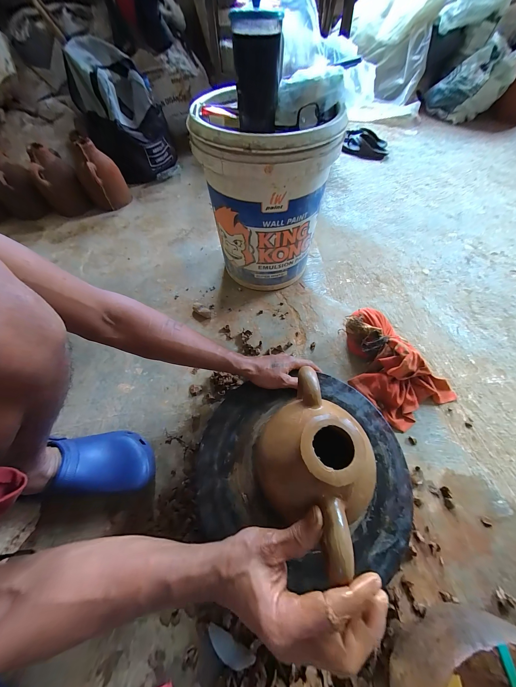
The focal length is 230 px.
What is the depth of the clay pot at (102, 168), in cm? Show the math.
Endpoints: (72, 131), (120, 209)
Real span ~ 34.2 cm
Span in the image = sqrt((120 - 72)**2 + (209 - 131)**2) = 92 px
Depth = focal length * real span / span in the image = 230 * 34.2 / 92 = 85.5 cm
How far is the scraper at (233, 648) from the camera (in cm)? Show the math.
Endpoints: (208, 627), (253, 664)
Real span ~ 8.4 cm
Span in the image = sqrt((253 - 208)**2 + (664 - 627)**2) = 58 px
Depth = focal length * real span / span in the image = 230 * 8.4 / 58 = 33.3 cm
